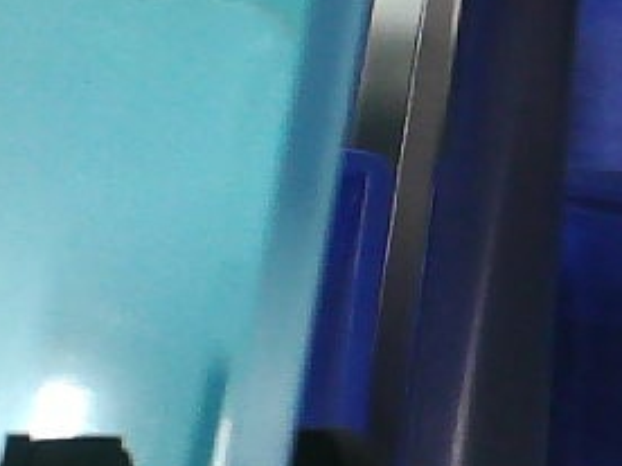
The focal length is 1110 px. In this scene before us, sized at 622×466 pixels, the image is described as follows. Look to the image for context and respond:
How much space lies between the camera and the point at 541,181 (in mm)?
354

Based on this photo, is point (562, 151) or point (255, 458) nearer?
point (255, 458)

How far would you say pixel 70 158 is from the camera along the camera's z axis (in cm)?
21.1

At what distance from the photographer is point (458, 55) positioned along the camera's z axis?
0.381 metres

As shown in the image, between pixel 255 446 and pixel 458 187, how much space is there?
26.8 centimetres

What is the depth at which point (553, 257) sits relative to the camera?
1.128 ft

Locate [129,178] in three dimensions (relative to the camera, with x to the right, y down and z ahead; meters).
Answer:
(-0.035, -0.011, 0.217)

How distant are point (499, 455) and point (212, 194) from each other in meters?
0.127

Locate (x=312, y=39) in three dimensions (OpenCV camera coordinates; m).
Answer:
(0.000, -0.018, 0.104)

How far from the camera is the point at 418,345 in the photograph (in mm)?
328

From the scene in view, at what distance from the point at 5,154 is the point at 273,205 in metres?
0.119

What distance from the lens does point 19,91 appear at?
0.689 ft

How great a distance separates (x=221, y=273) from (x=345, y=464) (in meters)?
0.129

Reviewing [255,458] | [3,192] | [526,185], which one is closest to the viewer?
[255,458]

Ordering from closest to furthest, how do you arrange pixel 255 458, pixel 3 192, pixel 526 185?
pixel 255 458, pixel 3 192, pixel 526 185

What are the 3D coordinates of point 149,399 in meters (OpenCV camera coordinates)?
(-0.032, 0.033, 0.222)

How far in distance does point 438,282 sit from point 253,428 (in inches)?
9.77

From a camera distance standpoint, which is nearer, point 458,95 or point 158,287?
point 158,287

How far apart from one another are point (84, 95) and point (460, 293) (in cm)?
15.2

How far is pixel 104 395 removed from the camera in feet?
0.704

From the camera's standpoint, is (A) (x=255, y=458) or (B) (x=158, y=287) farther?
(B) (x=158, y=287)

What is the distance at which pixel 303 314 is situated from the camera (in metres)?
0.096

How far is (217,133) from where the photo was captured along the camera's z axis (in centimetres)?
23.2
